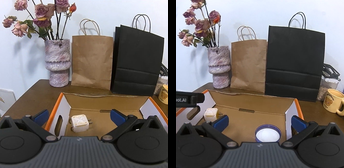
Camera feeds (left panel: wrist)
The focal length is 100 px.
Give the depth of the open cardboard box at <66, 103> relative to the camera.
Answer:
31.4 centimeters
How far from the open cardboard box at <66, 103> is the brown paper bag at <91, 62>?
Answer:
24.9 centimeters
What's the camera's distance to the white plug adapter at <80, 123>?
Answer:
24.6 centimeters
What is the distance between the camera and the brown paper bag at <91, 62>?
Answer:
46.6 centimeters
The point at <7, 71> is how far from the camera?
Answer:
61.9 centimeters
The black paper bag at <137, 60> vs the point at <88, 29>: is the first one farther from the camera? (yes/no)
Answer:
No
